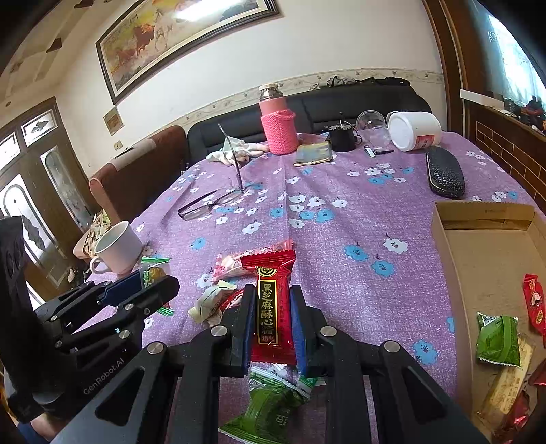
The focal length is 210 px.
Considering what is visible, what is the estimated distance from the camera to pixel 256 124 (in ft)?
4.425

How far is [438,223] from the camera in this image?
161 mm

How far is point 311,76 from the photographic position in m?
1.204

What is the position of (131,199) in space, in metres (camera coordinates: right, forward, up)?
(-0.938, 1.189, 0.246)

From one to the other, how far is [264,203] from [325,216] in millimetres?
112

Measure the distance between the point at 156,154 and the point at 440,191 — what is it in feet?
5.511

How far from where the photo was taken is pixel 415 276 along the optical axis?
163 millimetres

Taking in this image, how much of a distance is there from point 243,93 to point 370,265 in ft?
5.586

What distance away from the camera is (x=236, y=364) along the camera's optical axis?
0.212 ft

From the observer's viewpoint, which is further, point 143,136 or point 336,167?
point 143,136

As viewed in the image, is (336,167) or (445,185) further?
(336,167)

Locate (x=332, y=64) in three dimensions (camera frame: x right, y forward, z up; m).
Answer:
(0.456, 1.101, 1.253)

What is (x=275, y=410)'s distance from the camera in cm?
10.1

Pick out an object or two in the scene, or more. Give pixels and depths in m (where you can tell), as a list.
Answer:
- red packet (271, 301): 0.112 m
- box (447, 246): 0.137 m
- mug (118, 248): 0.276 m
- green packet (498, 338)

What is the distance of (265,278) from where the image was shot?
0.392ft

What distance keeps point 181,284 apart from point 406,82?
5.661 ft

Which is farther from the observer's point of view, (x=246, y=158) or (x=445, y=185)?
(x=246, y=158)

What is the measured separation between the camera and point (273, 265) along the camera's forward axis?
127 mm
